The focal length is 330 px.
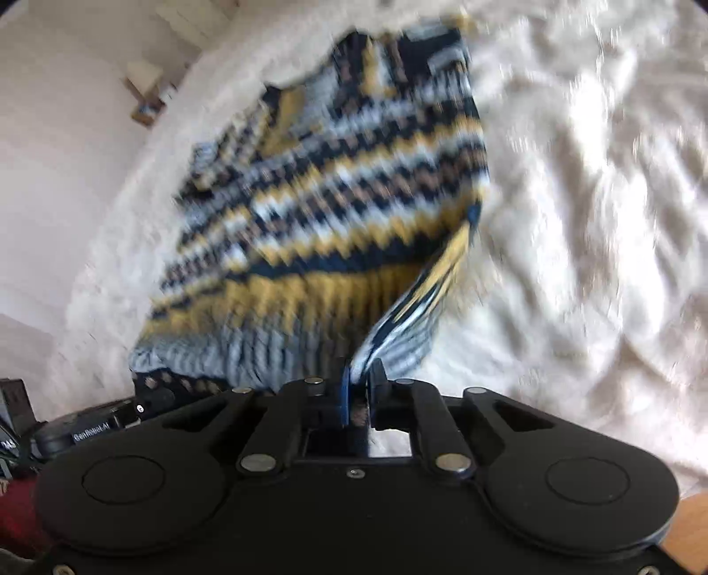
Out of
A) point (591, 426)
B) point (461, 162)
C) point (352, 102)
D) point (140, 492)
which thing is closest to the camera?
point (140, 492)

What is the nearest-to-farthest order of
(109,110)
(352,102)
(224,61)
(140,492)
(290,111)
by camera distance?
(140,492) → (352,102) → (290,111) → (224,61) → (109,110)

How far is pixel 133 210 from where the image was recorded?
1.989 ft

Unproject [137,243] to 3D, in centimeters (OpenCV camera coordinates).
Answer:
(-39.7, -8.5, 48.8)

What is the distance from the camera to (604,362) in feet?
0.399

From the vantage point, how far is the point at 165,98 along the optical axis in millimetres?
1395

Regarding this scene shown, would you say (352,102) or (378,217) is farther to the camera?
(352,102)

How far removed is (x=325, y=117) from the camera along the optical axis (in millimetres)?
275

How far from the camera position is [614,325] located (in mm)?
123

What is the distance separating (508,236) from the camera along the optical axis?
0.154 metres

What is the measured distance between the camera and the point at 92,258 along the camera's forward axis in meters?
0.635

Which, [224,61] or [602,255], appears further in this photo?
[224,61]

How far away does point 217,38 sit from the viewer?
116.1cm

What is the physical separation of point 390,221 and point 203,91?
89.4cm

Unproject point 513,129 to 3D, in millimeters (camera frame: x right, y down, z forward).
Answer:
(93, -98, 167)

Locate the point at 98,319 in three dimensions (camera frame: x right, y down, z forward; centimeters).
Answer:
(-49.4, 5.4, 47.7)

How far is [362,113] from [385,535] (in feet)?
0.920

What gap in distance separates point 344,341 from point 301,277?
60 millimetres

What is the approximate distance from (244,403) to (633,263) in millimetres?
177

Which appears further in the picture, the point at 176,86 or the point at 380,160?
the point at 176,86

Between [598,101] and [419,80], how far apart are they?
0.469 ft

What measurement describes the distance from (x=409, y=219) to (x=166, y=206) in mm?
450

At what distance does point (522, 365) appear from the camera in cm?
14.2
